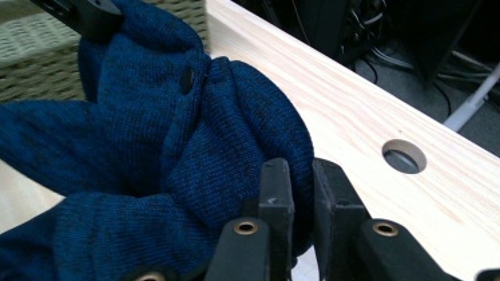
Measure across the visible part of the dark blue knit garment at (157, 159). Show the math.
True size: about 11.2 cm
Edges: (4, 159), (312, 159)
Size in the image = 312 - 4 = 308 px
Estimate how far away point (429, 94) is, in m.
1.632
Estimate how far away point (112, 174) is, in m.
0.120
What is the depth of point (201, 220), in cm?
9.8
